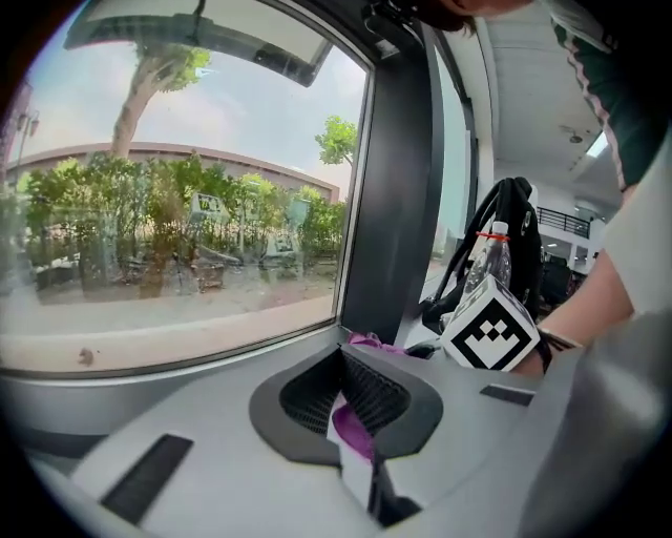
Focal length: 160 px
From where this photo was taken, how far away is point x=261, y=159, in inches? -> Looks like 7 inches.
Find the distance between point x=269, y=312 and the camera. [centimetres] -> Estimated at 23 centimetres.
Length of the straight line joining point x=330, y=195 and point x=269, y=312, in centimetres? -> Roughly 21 centimetres in a straight line.
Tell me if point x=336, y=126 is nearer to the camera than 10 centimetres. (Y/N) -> N
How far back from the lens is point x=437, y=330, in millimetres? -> About 387 millimetres.
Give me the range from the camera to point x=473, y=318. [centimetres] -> I'd estimate 10 centimetres.
